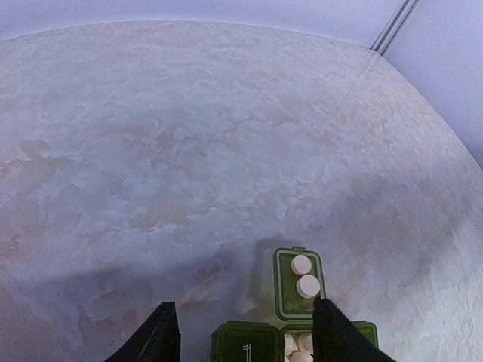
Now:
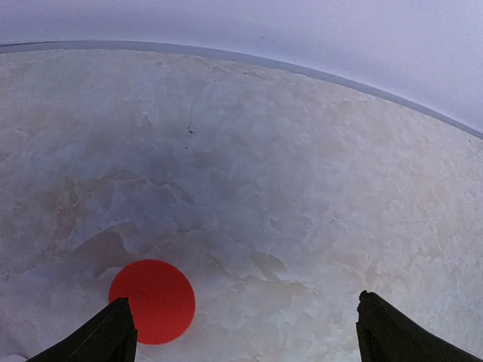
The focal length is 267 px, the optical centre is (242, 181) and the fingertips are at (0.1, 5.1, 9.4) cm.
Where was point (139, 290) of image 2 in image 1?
out of view
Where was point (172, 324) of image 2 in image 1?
out of view
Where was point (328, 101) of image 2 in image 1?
[124, 31]
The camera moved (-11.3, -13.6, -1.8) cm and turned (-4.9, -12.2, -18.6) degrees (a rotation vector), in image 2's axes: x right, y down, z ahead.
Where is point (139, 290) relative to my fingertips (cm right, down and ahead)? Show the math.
Same point in image 1: out of view, so can't triangulate
Estimated depth: about 13.6 cm
Right of the camera: about -5.8 cm
Down from the camera: about 6.2 cm
Offset = (right, down, depth) - fingertips = (-5.8, 6.2, 13.6) - (0.1, 5.1, 9.4) = (-5.9, 1.1, 4.2) cm
Between the fingers? no
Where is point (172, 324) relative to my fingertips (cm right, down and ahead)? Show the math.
Same point in image 1: out of view, so can't triangulate
Estimated depth: about 13.4 cm
Right of the camera: about -4.0 cm
Down from the camera: about 8.2 cm
Offset = (right, down, depth) - fingertips = (-4.0, 8.2, 13.4) - (0.1, 5.1, 9.4) = (-4.1, 3.1, 4.0) cm
Between the fingers? no
